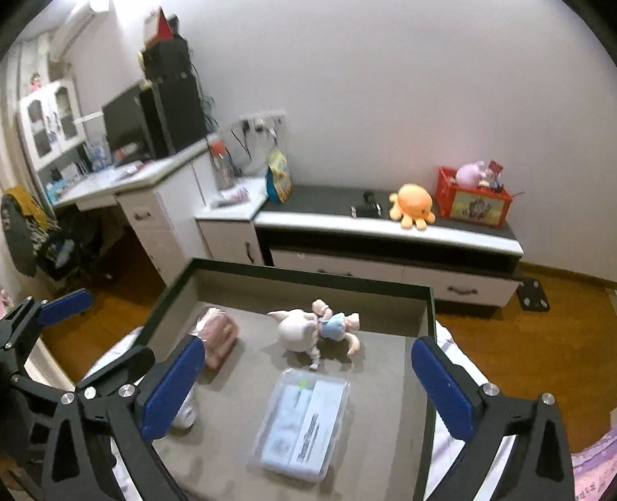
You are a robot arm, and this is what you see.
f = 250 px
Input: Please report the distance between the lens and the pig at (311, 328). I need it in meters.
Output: roughly 0.209 m
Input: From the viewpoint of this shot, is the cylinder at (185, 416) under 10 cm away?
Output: no
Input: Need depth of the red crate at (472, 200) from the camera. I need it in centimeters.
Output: roughly 85.1 cm
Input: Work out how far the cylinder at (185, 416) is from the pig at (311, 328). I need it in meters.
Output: roughly 0.144 m
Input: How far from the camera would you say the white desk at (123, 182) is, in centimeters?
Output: roughly 82.0 cm
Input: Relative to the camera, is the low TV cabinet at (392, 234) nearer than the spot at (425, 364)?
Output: no
